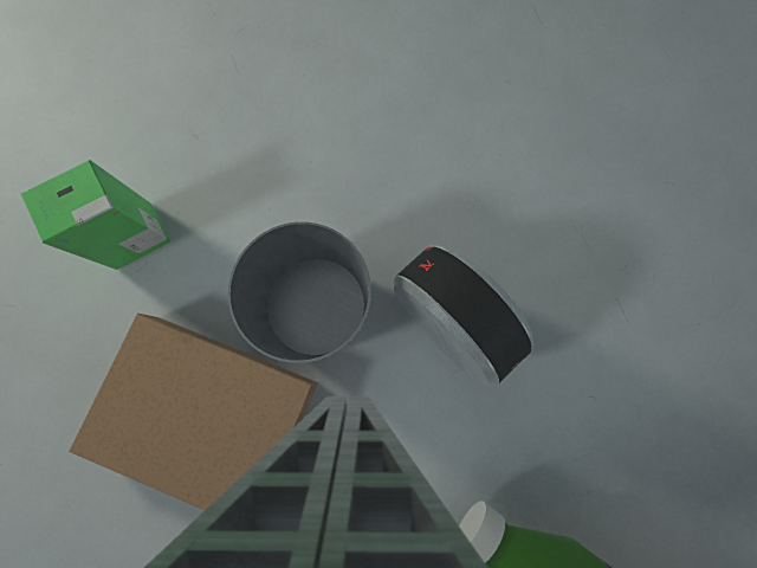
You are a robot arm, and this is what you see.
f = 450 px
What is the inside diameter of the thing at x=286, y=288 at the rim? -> Approximately 2.8 inches.
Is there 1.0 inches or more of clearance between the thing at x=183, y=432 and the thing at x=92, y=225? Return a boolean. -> True
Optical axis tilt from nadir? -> Approximately 10°.
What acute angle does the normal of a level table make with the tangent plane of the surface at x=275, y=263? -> Approximately 4°.
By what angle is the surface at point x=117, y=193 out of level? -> Approximately 90°.
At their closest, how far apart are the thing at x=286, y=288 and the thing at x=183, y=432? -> Approximately 0.4 inches.
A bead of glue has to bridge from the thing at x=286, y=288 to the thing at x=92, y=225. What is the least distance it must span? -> Approximately 3.0 inches.
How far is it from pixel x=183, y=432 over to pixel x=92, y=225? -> Approximately 5.1 inches.
